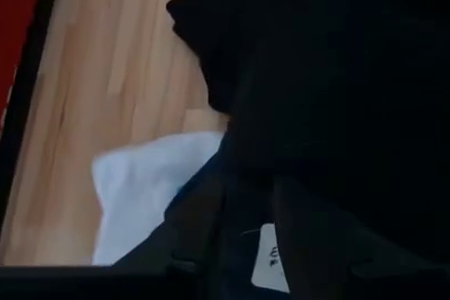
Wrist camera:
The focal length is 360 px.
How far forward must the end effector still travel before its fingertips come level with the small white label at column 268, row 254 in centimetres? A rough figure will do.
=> roughly 13 cm
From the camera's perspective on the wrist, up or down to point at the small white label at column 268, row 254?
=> down
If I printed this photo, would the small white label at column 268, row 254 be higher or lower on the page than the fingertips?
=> lower
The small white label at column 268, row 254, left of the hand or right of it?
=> right
